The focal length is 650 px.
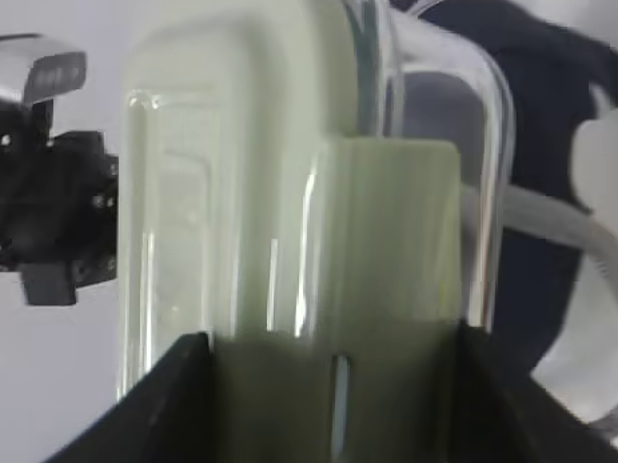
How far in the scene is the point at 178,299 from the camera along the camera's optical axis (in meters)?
0.136

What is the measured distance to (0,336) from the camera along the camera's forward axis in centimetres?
82.3

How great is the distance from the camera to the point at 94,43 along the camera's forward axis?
2.527ft

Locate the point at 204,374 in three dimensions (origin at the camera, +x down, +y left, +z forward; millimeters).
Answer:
(24, 17, 109)

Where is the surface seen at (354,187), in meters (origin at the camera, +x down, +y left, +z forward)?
(-0.006, -0.006, 0.093)

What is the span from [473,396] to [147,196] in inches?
3.24

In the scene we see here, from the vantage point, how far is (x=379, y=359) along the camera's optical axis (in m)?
0.097

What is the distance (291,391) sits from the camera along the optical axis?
3.92 inches

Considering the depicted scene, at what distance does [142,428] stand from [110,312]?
0.815 meters

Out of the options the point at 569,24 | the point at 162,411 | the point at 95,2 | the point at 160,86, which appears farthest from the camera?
the point at 95,2

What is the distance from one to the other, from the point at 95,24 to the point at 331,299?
75.9cm

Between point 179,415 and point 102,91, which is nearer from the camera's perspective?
point 179,415

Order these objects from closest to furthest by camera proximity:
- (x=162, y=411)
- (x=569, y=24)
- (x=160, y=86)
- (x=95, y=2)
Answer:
(x=162, y=411) → (x=160, y=86) → (x=569, y=24) → (x=95, y=2)

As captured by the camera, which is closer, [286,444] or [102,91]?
[286,444]

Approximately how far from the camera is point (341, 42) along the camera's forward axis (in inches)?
3.87

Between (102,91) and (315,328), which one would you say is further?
(102,91)

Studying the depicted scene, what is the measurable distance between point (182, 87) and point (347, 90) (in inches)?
1.73

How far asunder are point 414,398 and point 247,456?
0.029 m

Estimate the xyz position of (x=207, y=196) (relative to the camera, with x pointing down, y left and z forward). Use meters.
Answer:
(-0.006, 0.019, 0.122)

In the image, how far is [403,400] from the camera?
0.100 m

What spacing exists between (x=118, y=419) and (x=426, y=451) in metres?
0.048

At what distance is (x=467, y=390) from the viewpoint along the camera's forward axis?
0.103 m

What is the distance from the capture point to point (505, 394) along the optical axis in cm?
9.1
